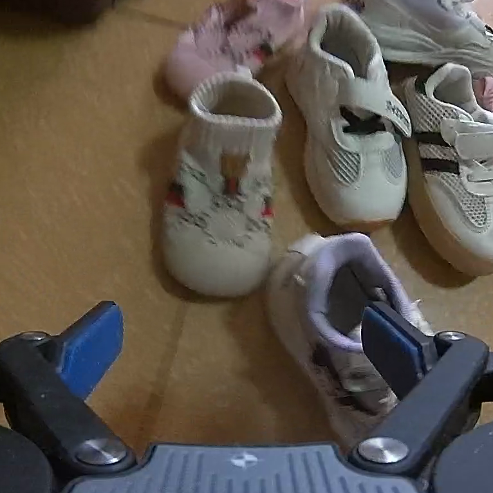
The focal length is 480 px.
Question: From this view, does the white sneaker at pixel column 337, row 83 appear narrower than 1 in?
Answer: no

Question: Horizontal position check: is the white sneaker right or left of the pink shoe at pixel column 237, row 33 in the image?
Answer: right

